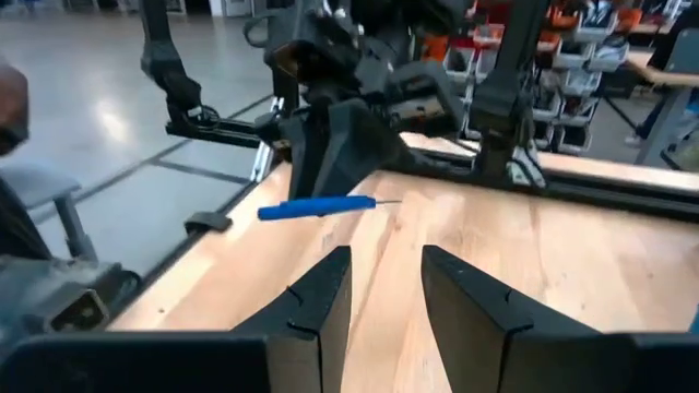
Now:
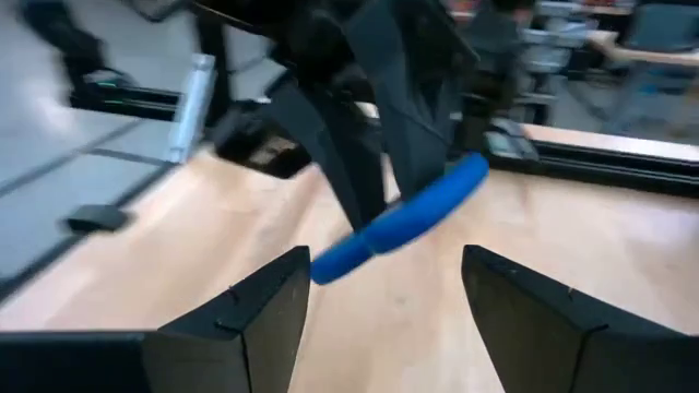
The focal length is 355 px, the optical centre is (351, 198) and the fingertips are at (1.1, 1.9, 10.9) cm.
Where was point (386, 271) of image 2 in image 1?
[414, 273]
